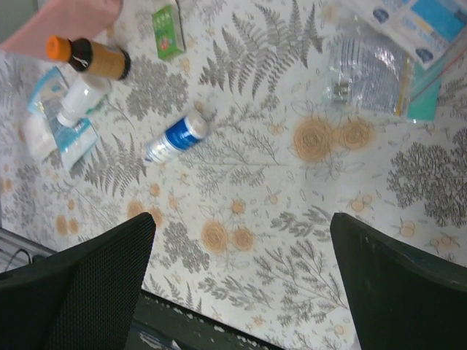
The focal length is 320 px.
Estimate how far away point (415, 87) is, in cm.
25.6
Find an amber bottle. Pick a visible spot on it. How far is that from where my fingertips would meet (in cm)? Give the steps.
Where the fingertips would meet: pixel (242, 217), depth ≈ 14.9 cm
Amber bottle: pixel (101, 60), depth ≈ 41.4 cm
Forward = object depth - fingertip depth = 41.4 - 14.9 = 26.5 cm
Right of the fingertips ≈ -18.9 cm
Down from the fingertips ≈ -17.5 cm
Straight-line distance = sqrt(forward^2 + right^2 + down^2) = sqrt(26.5^2 + (-18.9)^2 + (-17.5)^2) = 37.0 cm
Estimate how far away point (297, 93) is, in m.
0.324
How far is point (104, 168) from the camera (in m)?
0.502
